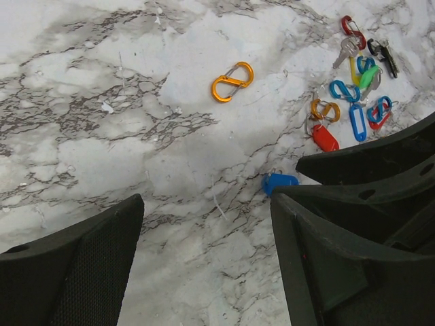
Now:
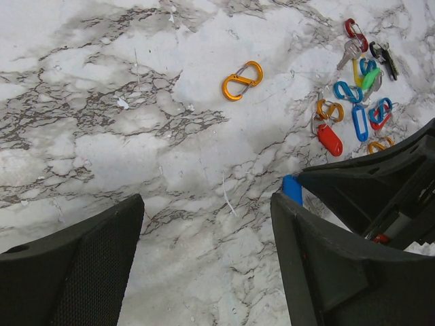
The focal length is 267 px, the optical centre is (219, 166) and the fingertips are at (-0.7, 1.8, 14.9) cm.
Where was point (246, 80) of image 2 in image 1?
[236, 81]
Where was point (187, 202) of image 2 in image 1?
[175, 207]
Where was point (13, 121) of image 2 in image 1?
out of view
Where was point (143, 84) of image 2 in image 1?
[128, 88]
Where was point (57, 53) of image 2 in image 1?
[39, 59]
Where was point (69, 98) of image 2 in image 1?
[52, 103]
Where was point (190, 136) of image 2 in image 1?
[178, 139]
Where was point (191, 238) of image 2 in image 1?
[179, 243]
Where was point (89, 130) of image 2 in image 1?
[72, 135]
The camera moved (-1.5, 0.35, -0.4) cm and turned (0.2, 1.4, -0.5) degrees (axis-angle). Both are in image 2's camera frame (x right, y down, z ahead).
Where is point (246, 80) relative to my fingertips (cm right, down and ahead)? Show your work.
Match in image 1: (236, 81)
Lens distortion: small
Corrected for the turn = (236, 81) rotated by (-0.2, -1.4, 0.5) degrees = (230, 82)
Disparity in x = 230 - 246 = -16 px
Pixels from centre = 230 - 219 = 11 px
Depth = (focal length · move right - pixels from centre · move ahead) / disparity = (267 · (-1.5) - 11 · (-0.4)) / (-16) = (-400.5 - (-4.4)) / (-16) = -396.1 / (-16) = 24.8 cm
Right of the camera = (x - centre x) · depth / focal length = (246 - 219) · 24.8 / 267 = 2.5 cm
Down from the camera = (y - centre y) · depth / focal length = (80 - 166) · 24.8 / 267 = -8.0 cm
From the fingertips = (right, down, depth) - fingertips = (2.5, -8.0, 24.8) - (-0.7, 1.8, 14.9) = (3.2, -9.8, 9.9) cm
Would closing now pinch that exact spot? no
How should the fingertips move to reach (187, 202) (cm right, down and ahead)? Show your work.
Match in image 1: (175, 207)
Lens distortion: small
Corrected for the turn = (175, 207) rotated by (-0.2, -1.4, 0.5) degrees = (168, 208)
Disparity in x = 168 - 187 = -19 px
Pixels from centre = 168 - 219 = -51 px
Depth = (focal length · move right - pixels from centre · move ahead) / disparity = (267 · (-1.5) - (-51) · (-0.4)) / (-19) = (-400.5 - 20.4) / (-19) = -420.9 / (-19) = 22.2 cm
Right of the camera = (x - centre x) · depth / focal length = (187 - 219) · 22.2 / 267 = -2.7 cm
Down from the camera = (y - centre y) · depth / focal length = (202 - 166) · 22.2 / 267 = 3.0 cm
From the fingertips = (right, down, depth) - fingertips = (-2.7, 3.0, 22.2) - (-0.7, 1.8, 14.9) = (-2.0, 1.2, 7.3) cm
Would closing now pinch that exact spot? no
